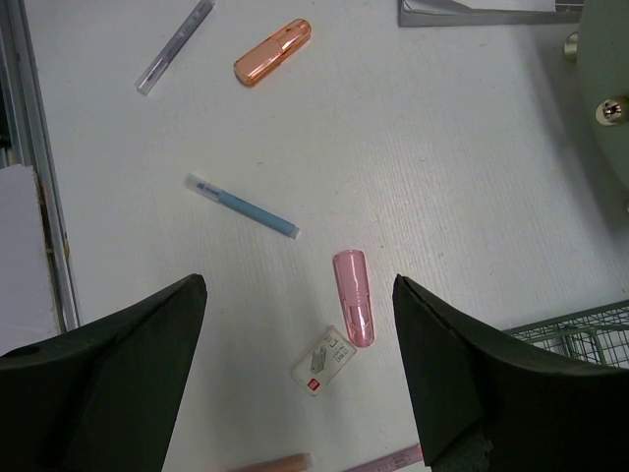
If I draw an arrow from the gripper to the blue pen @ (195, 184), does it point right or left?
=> left
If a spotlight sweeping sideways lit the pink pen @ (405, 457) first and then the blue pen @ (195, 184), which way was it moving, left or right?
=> left
